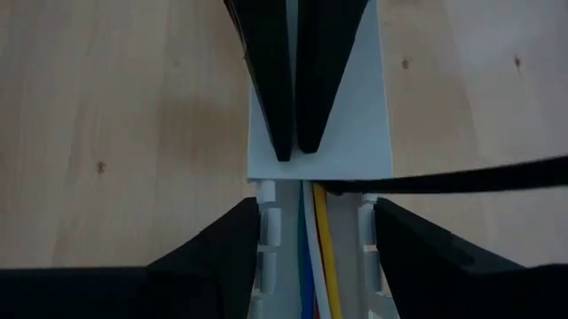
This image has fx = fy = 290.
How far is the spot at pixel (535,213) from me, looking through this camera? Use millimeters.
About 149 millimeters.
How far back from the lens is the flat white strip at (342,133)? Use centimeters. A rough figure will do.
About 10 centimeters.
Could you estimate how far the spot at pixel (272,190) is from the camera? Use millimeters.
About 98 millimeters.
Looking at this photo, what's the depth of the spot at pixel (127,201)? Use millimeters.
About 140 millimeters.
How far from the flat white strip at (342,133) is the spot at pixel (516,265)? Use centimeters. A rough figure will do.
About 6 centimeters.
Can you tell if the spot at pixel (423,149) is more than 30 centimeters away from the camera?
No.
